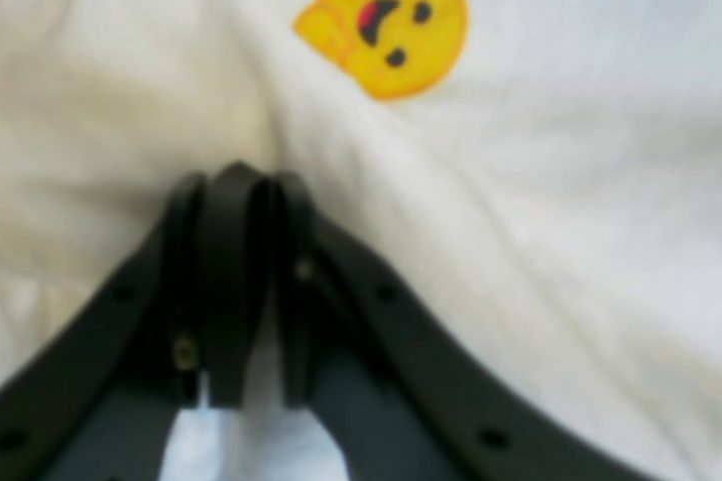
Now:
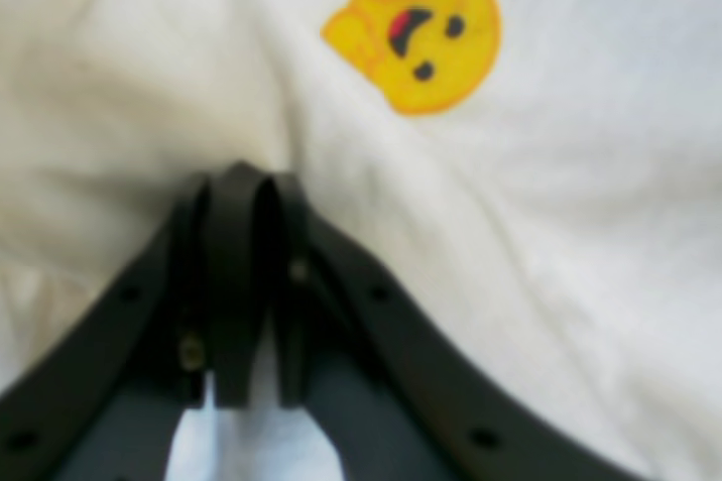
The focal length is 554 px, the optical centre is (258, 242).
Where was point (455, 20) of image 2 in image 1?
[422, 6]
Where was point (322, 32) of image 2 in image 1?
[293, 28]
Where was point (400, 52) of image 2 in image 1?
[371, 41]
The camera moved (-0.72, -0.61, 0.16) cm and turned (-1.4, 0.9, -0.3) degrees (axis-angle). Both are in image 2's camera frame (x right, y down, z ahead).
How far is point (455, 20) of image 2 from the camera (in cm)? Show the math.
Same point in image 1: (422, 6)
Lens distortion: small
With the camera's turn undone = (422, 6) rotated by (1.4, -0.9, 0.3) degrees = (416, -8)
Parallax in x = 416 - 455 = -39 px
Pixels from centre = 416 - 258 = 158 px
Depth = (focal length * move right - pixels from centre * move ahead) / parallax = (554 * (-0.72) - 158 * 0.16) / (-39) = (-398.88 - 25.28) / (-39) = -424.16 / (-39) = 10.9 cm
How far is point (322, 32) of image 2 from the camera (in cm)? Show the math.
Same point in image 1: (293, 28)
Lens distortion: small
With the camera's turn undone = (293, 28) rotated by (1.4, -0.9, 0.3) degrees = (286, 13)
Parallax in x = 286 - 322 = -36 px
Pixels from centre = 286 - 258 = 28 px
Depth = (focal length * move right - pixels from centre * move ahead) / parallax = (554 * (-0.72) - 28 * 0.16) / (-36) = (-398.88 - 4.48) / (-36) = -403.36 / (-36) = 11.2 cm
